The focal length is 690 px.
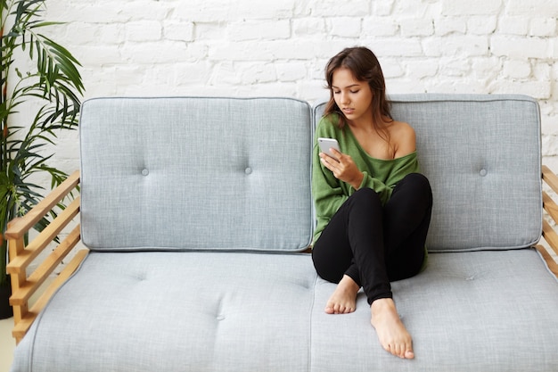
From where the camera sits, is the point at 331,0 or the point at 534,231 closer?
the point at 534,231

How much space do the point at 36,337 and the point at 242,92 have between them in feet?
4.45

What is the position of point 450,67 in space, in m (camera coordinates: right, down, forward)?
(0.68, -0.47, 2.75)

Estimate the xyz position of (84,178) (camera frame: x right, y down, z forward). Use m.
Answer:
(-0.64, -0.02, 2.28)

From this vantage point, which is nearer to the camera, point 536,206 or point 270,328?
point 270,328

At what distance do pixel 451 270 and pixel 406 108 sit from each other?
1.81 ft

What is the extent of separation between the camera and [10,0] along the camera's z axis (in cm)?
269

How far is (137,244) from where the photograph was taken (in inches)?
89.5

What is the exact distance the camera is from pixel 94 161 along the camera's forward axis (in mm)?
2279

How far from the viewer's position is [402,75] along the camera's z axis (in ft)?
9.04

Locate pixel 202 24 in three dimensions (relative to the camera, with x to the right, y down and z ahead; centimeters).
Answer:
(-30, -64, 273)

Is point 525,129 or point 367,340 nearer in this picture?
point 367,340

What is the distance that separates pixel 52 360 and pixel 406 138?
4.03ft

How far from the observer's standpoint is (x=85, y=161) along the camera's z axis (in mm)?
2287

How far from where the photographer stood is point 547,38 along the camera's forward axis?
271 centimetres

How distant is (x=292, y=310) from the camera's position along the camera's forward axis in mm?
1871

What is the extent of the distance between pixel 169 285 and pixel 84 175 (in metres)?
0.54

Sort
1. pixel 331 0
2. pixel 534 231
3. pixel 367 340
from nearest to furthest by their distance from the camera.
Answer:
pixel 367 340, pixel 534 231, pixel 331 0

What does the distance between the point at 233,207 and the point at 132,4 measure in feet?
3.27

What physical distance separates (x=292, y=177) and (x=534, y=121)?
815 millimetres

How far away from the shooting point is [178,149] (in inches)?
90.1

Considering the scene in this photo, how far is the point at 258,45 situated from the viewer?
273cm

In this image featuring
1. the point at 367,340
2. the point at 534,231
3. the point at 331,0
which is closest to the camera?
the point at 367,340
